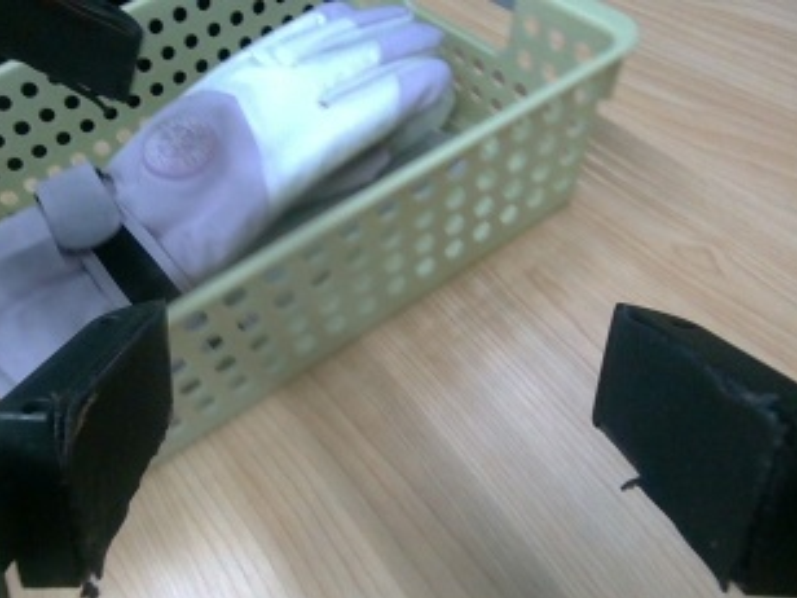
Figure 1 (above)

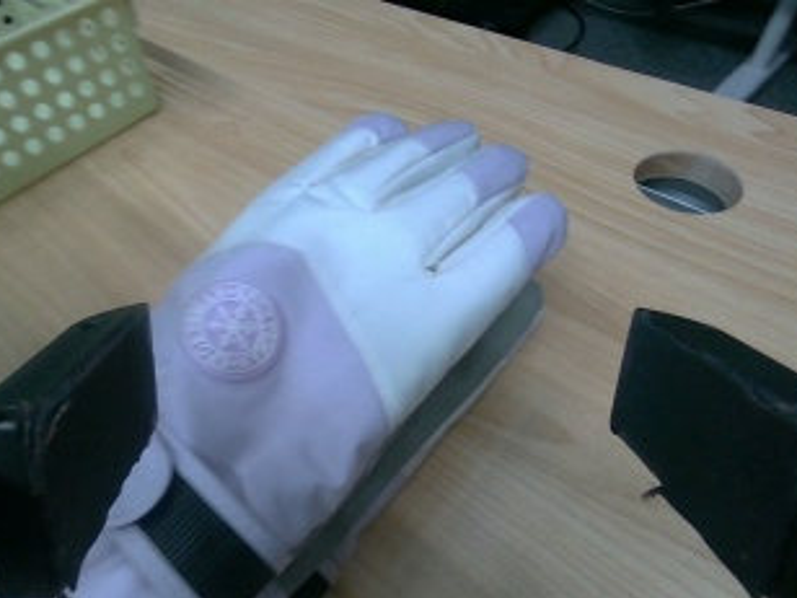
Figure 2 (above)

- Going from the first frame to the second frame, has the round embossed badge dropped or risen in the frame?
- dropped
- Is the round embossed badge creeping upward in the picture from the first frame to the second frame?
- no
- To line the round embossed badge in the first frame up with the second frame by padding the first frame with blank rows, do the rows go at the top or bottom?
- top
